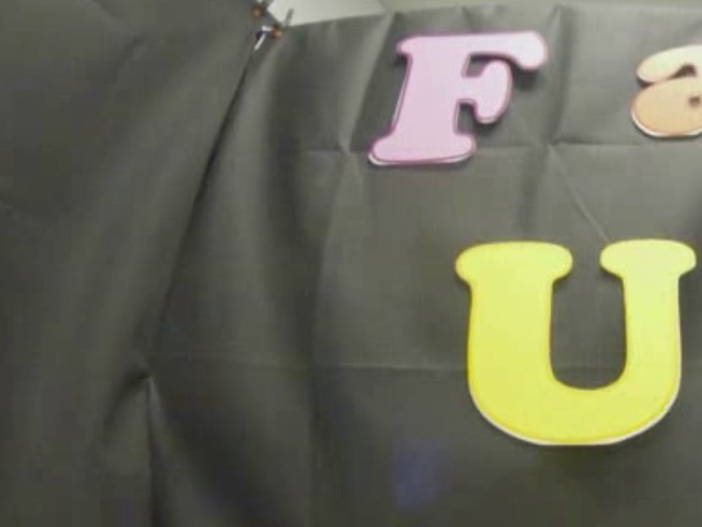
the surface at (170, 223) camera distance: 105 cm.
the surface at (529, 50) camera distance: 105 cm.
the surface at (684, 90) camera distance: 88 cm.
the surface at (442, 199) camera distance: 94 cm.
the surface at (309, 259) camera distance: 97 cm.
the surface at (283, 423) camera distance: 86 cm.
